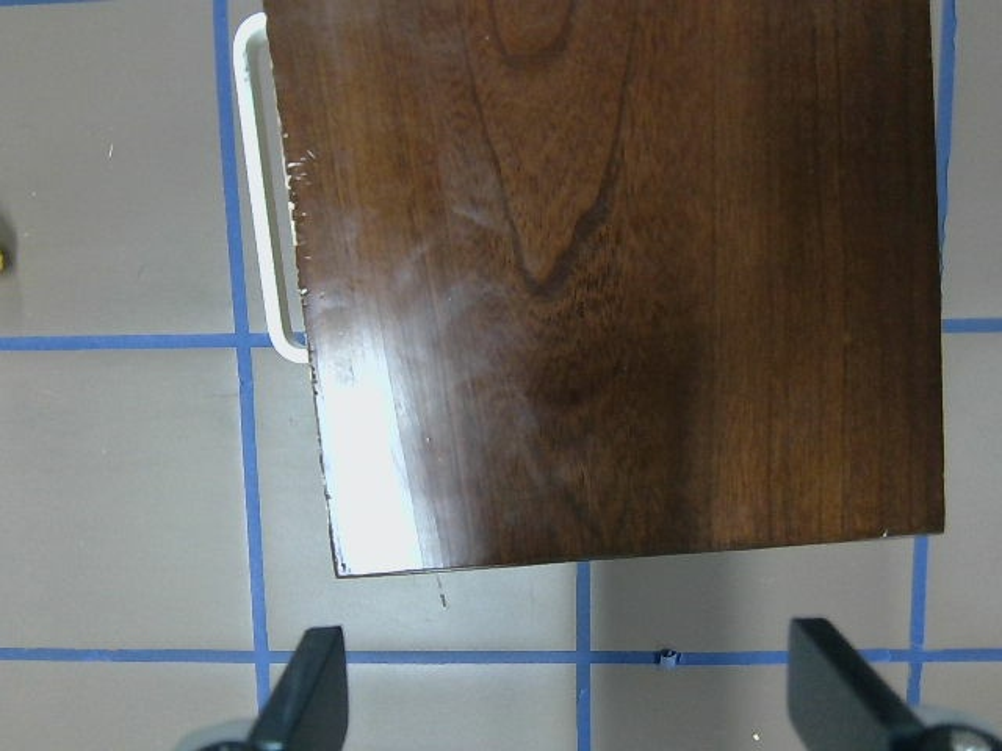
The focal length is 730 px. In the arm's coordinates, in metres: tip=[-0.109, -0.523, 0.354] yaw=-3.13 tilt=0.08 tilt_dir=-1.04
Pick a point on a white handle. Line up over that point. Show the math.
White handle: pixel (248, 38)
Spot straight below the gripper: (551, 497)
Error right in the picture ≈ -0.139 m
Error up in the picture ≈ 0.213 m
Picture right, in the arm's axes = (cos(yaw), sin(yaw)) = (cos(-3.13), sin(-3.13)) = (-1.000, -0.012)
Picture up, in the arm's axes = (-sin(yaw), cos(yaw)) = (0.012, -1.000)
Move = error right × picture right + error up × picture up = -0.139 × (-1.000, -0.012) + 0.213 × (0.012, -1.000) = (0.142, -0.211) m
Target = tip + move = (-0.109, -0.523) + (0.142, -0.211) = (0.033, -0.734) m
Distance to move = √(0.142² + (-0.211)²) = 0.254 m
Lined up already (within 0.02 m)? 0.254 ≥ 0.02, so no
